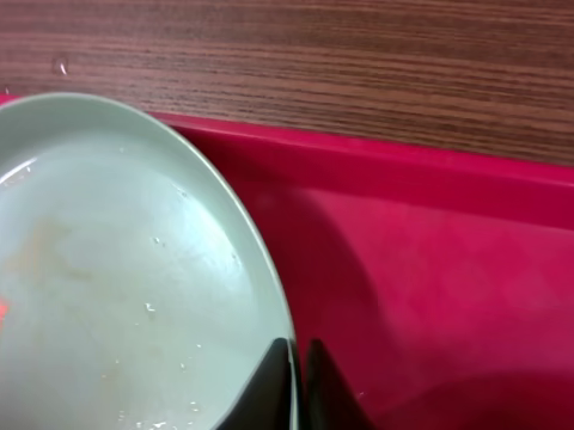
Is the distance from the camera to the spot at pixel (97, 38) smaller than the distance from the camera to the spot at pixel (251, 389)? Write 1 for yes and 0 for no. 0
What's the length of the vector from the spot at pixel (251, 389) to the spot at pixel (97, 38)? 6.2 inches
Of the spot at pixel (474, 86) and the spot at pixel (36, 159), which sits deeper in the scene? the spot at pixel (36, 159)
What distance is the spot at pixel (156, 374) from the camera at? 5.3 inches
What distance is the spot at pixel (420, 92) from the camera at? 5.0 inches
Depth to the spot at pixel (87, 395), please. 5.5 inches
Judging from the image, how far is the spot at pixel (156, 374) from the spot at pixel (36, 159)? 3.7 inches
